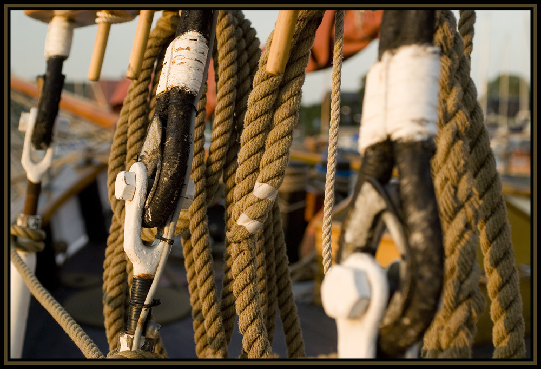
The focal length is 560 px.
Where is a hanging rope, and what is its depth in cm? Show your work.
Location: (494, 227)
Endpoints: (461, 13), (513, 357)
Span in the image = sqrt((513 - 461)^2 + (357 - 13)^2) = 348 px
Physical span ≈ 42.1 cm
Distance from the camera = focal length * physical span / span in the image = 560 * 42.1 / 348 = 67.7 cm
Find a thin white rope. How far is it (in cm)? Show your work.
Location: (333, 138)
Endpoints: (324, 272), (340, 10)
Span in the image = sqrt((340 - 324)^2 + (272 - 10)^2) = 262 px
Physical span ≈ 34.2 cm
Distance from the camera = focal length * physical span / span in the image = 560 * 34.2 / 262 = 73.1 cm
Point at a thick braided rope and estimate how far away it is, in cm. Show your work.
Location: (270, 162)
Endpoints: (246, 351), (303, 11)
Span in the image = sqrt((303 - 246)^2 + (351 - 11)^2) = 345 px
Physical span ≈ 50.3 cm
Distance from the camera = focal length * physical span / span in the image = 560 * 50.3 / 345 = 81.6 cm
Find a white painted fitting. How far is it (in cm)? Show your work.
Location: (133, 229)
Endpoints: (134, 163), (143, 274)
Span in the image = sqrt((143 - 134)^2 + (274 - 163)^2) = 111 px
Physical span ≈ 15.5 cm
Distance from the camera = focal length * physical span / span in the image = 560 * 15.5 / 111 = 78.2 cm
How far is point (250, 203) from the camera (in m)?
0.804
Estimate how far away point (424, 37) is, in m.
0.587
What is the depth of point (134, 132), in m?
1.009
